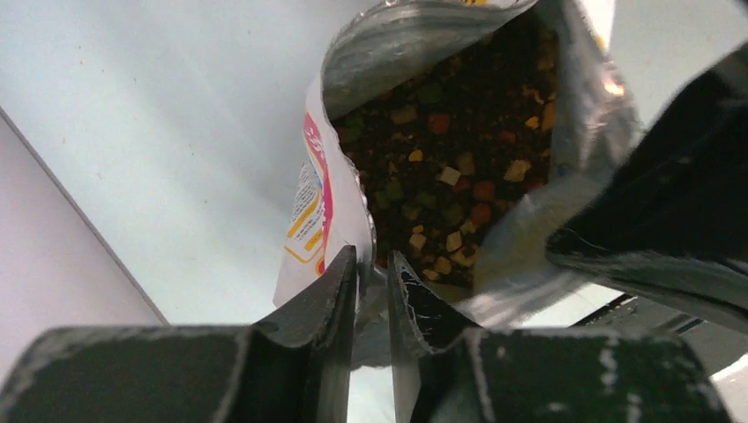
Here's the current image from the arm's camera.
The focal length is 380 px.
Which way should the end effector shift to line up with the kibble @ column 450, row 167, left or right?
Right
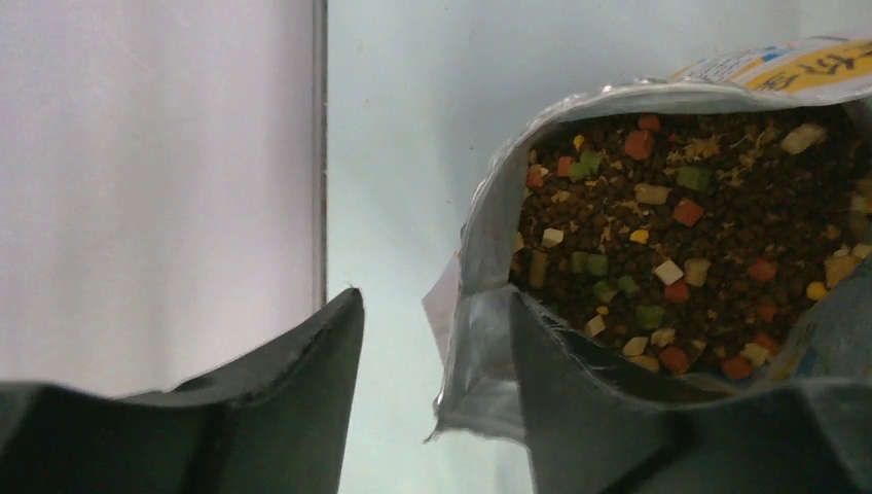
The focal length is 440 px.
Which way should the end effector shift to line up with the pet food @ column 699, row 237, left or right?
Right
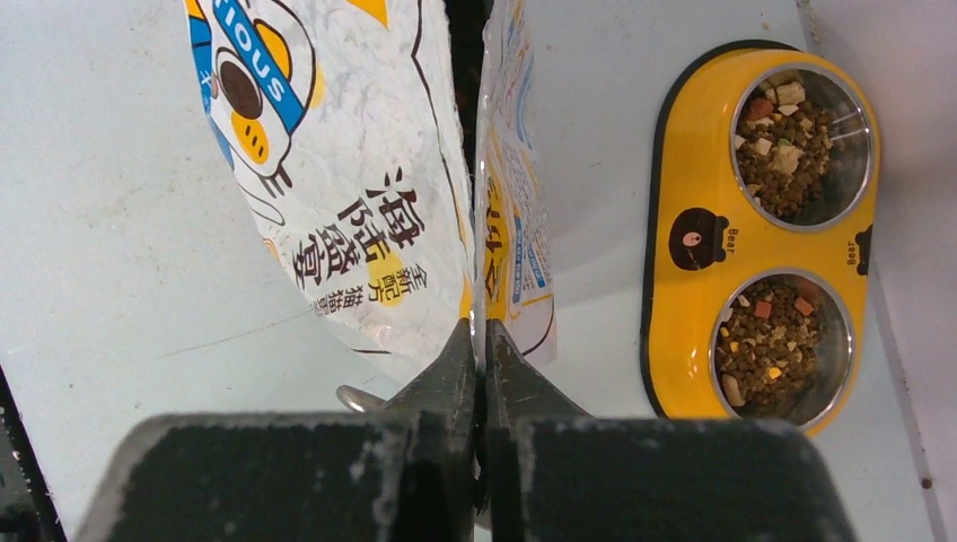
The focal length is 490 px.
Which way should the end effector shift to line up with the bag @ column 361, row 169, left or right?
Left
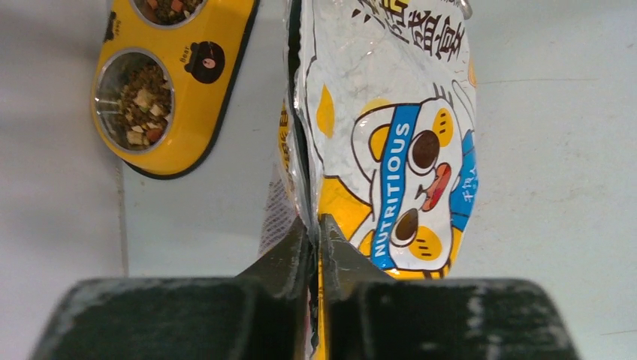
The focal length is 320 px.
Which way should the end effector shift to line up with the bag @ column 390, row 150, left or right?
Right
